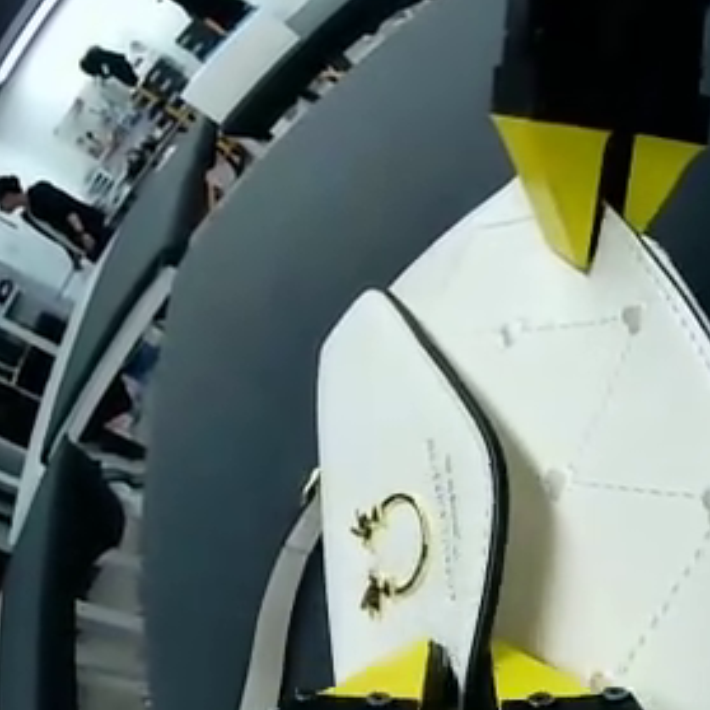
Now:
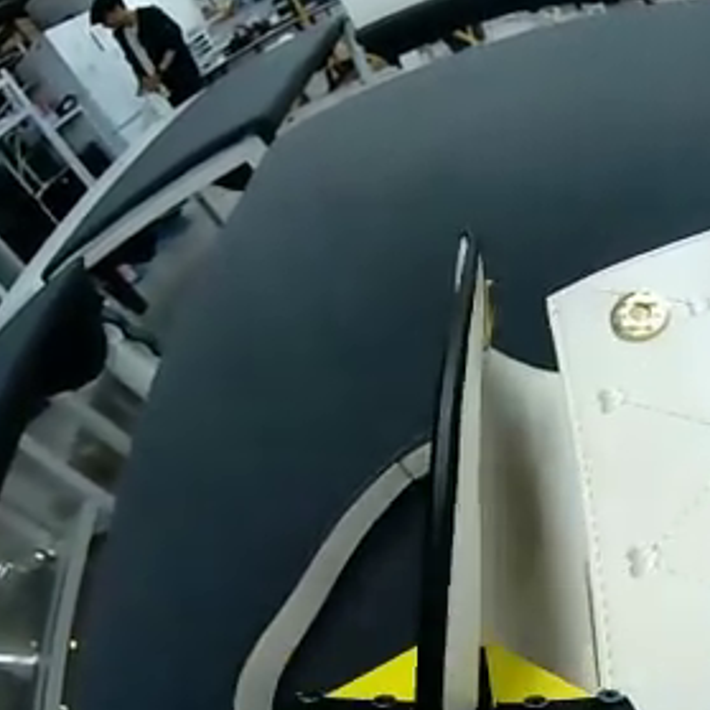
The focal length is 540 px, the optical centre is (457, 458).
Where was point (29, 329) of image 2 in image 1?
[47, 511]
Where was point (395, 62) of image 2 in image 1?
[268, 135]
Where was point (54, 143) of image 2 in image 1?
[8, 329]
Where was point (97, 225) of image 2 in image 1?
[73, 391]
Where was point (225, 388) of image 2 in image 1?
[189, 525]
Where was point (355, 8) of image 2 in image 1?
[208, 107]
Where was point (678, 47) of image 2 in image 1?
[466, 28]
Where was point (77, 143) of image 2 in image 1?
[29, 320]
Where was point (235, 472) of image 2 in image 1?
[211, 594]
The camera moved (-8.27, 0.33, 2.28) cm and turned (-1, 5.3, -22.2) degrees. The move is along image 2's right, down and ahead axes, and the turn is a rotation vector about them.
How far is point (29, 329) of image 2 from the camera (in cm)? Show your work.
Same point in image 1: (47, 511)
Lens distortion: too large to triangulate
Estimated depth ≈ 71.3 cm
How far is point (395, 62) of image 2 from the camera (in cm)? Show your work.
Same point in image 1: (268, 135)
Lens distortion: too large to triangulate
Estimated depth ≈ 116.5 cm
